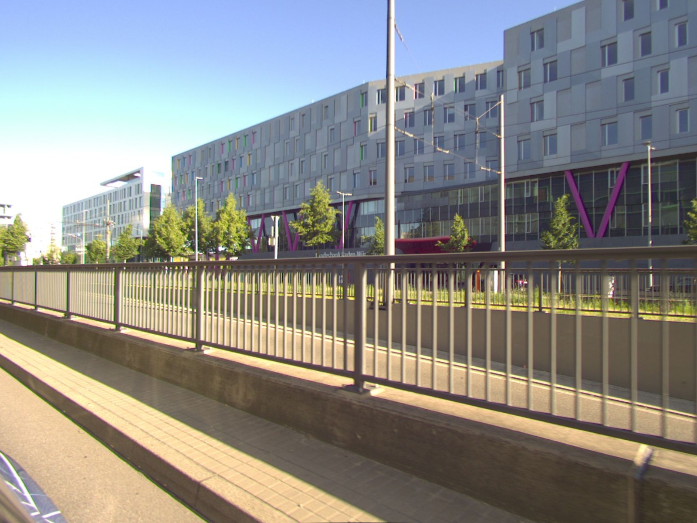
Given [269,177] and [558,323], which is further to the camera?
[269,177]

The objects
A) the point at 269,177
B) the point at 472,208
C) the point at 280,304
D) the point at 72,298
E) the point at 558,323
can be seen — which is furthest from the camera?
the point at 269,177

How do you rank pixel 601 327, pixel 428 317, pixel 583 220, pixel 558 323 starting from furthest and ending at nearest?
pixel 583 220
pixel 428 317
pixel 558 323
pixel 601 327

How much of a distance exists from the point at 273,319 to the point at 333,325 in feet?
10.4

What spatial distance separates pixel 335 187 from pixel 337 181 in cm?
106

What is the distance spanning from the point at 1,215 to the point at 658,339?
150 feet

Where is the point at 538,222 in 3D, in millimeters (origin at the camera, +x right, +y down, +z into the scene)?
(22537, -4445, 50877)

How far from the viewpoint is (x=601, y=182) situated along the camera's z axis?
41.6 m

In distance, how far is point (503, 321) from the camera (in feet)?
34.0

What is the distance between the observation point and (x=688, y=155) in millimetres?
36887

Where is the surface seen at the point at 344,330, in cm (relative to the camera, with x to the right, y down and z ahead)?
(-11, 217, 1407)

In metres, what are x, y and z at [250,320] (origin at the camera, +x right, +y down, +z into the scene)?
(-3.71, 2.20, 16.70)

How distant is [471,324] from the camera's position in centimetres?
1099

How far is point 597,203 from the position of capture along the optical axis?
41818 millimetres

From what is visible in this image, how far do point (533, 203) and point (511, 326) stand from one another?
39847 millimetres

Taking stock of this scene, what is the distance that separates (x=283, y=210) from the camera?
74190 mm

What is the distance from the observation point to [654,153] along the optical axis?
125 feet

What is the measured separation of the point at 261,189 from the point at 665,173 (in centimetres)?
5968

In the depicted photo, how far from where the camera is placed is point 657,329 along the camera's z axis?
8.29 meters

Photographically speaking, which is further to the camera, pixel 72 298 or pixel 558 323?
pixel 558 323

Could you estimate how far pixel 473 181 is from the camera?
182 feet

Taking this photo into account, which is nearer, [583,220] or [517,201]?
[583,220]

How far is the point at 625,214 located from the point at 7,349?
4617cm
